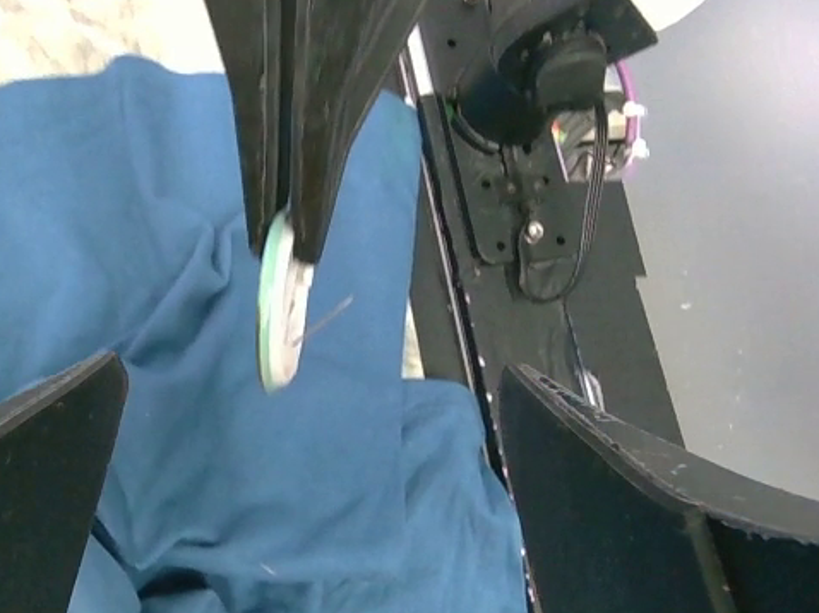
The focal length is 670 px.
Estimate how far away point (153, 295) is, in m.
0.353
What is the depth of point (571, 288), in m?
0.397
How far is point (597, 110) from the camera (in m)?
0.355
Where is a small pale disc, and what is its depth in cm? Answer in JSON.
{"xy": [286, 279], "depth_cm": 14.4}
